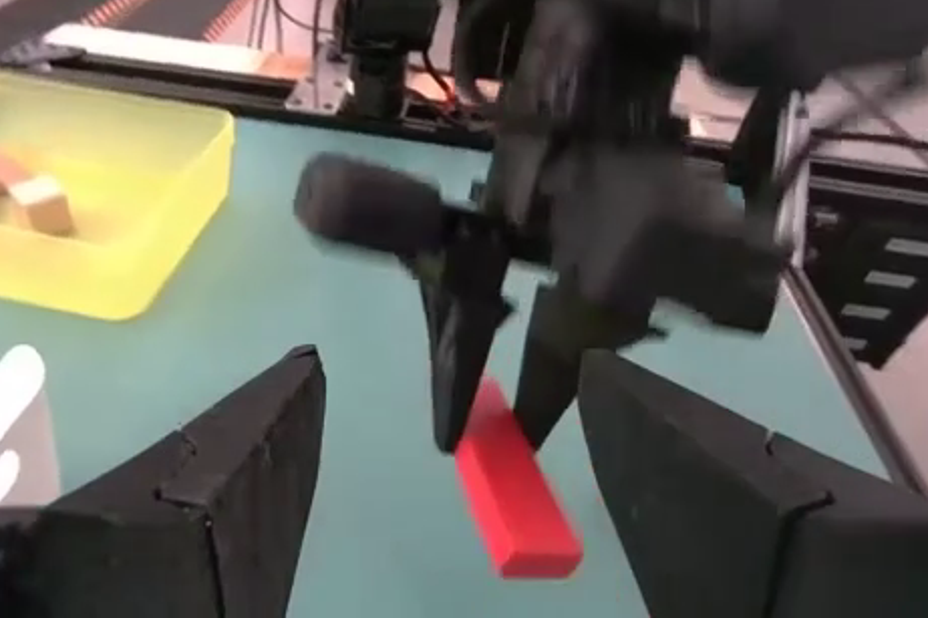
Which way in the onboard image, up or down, gets the tool pointing at the red block at pixel (526, 530)?
down
How much more must the gripper move forward for its fingers to be level with the red block at pixel (526, 530)? I need it in centimetres. A rough figure will do. Number only.
8
So is the red block at pixel (526, 530) left of the fingers, or right of them?
right
